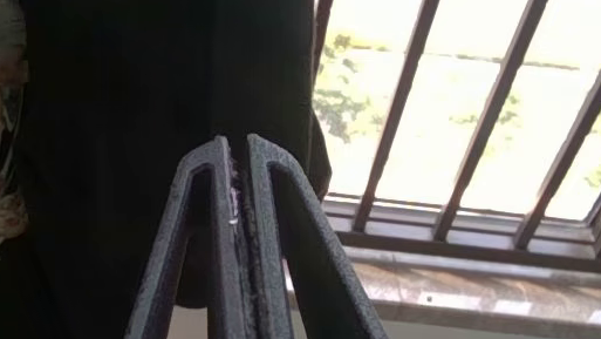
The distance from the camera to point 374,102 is 3.7 feet.
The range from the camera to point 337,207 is 4.1 feet.
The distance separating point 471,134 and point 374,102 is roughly 0.5 feet.
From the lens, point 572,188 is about 4.3 feet away.
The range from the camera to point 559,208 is 4.4 feet.
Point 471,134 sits 3.9 feet from the camera.
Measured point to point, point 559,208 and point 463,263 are 0.6 feet apart.
